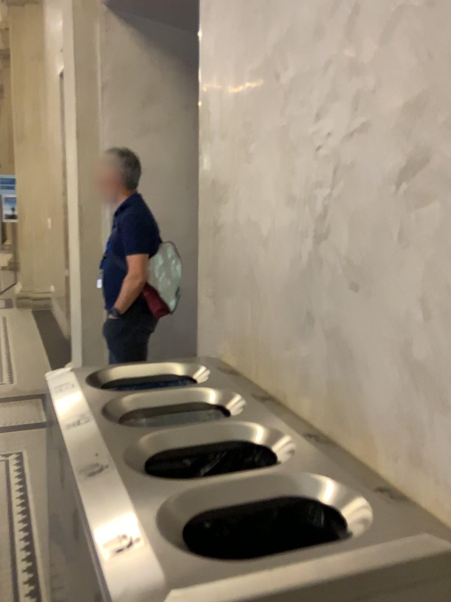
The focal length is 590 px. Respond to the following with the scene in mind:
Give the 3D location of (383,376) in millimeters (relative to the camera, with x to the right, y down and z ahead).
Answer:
(312, 149, 1185)

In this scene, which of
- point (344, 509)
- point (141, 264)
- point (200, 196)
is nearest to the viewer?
point (344, 509)

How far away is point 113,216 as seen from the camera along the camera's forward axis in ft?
9.71

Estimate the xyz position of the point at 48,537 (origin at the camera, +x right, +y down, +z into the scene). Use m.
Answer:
(-0.81, 1.08, 2.72)

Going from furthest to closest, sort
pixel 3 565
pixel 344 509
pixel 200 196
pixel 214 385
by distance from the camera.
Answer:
1. pixel 3 565
2. pixel 200 196
3. pixel 214 385
4. pixel 344 509

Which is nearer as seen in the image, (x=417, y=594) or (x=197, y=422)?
(x=417, y=594)

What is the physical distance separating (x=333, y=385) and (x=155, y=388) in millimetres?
626

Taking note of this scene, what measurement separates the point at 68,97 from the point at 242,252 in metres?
2.59

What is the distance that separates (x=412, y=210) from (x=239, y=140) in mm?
840

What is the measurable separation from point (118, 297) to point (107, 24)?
6.17 ft

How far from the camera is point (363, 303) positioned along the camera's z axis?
124 centimetres

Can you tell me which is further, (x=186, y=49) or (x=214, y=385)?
(x=186, y=49)

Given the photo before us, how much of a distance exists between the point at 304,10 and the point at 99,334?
305 centimetres

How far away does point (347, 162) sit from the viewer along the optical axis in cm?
126

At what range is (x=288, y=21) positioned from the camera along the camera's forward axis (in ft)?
4.79

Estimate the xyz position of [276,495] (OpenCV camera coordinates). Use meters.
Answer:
(0.10, 0.37, 1.16)

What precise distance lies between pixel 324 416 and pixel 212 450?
0.91 feet

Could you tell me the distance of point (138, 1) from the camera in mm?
3348

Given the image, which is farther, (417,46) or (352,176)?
(352,176)

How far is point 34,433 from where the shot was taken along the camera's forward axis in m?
3.86

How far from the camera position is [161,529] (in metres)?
0.99

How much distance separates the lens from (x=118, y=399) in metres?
1.65

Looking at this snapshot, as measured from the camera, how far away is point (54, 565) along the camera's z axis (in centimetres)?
252
